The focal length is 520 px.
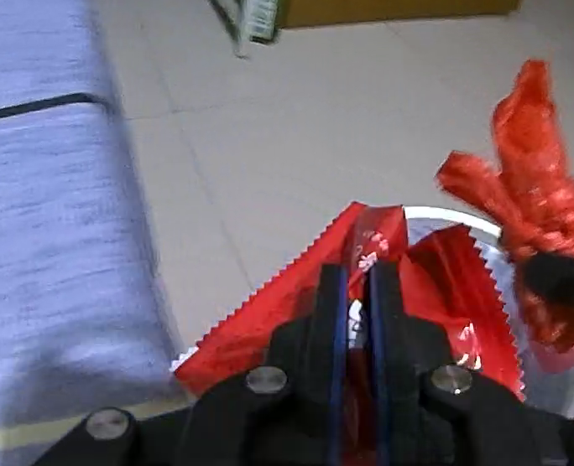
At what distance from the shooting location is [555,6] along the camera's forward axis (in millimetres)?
1528

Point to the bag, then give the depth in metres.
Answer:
[531, 172], 0.190 metres

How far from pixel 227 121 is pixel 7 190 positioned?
69.3 cm

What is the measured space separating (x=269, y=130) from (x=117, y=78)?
306 mm

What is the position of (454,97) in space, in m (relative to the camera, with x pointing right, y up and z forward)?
(0.355, 0.284, 1.029)

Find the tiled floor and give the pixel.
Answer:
(363, 88)

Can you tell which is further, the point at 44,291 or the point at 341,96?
the point at 341,96

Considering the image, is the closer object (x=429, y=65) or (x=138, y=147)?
(x=138, y=147)

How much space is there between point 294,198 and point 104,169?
0.58 metres

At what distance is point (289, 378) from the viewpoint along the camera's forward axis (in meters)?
0.09

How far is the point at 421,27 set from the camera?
47.44 inches

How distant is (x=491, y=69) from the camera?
114.0 centimetres

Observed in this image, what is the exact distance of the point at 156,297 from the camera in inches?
7.60

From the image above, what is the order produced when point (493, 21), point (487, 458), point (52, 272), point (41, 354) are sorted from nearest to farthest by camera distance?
point (487, 458) < point (41, 354) < point (52, 272) < point (493, 21)

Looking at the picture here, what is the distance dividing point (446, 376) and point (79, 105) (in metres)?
0.22

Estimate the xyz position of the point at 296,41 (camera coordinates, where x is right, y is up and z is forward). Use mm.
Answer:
(16, 410, 1059)

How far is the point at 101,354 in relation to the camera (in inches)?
6.51

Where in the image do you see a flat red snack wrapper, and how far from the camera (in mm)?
(447,297), 132 mm

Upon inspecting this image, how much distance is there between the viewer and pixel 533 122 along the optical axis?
0.634ft

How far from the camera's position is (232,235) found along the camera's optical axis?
28.48 inches
